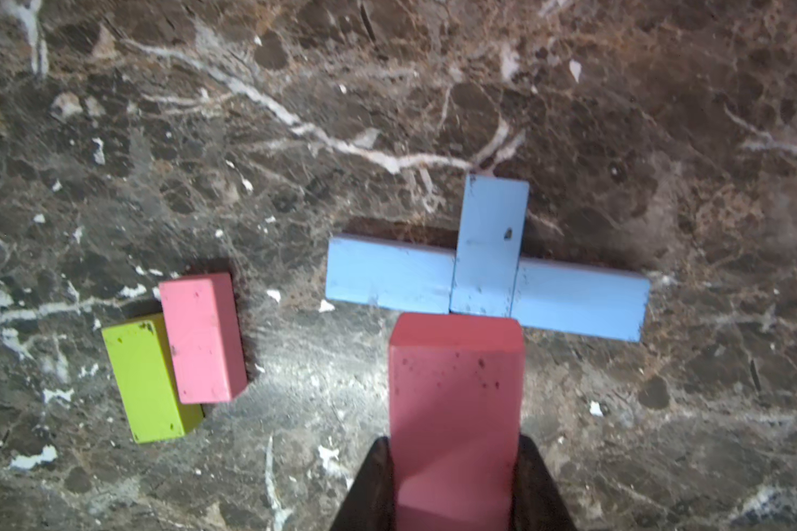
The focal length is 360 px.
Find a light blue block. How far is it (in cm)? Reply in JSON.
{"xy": [493, 198], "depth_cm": 16.3}
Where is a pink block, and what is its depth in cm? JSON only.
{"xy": [198, 301], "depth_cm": 17.9}
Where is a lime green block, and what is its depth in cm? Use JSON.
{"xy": [162, 418], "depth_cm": 18.8}
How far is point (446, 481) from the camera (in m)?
0.082
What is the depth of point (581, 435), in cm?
19.0
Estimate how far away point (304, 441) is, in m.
0.201
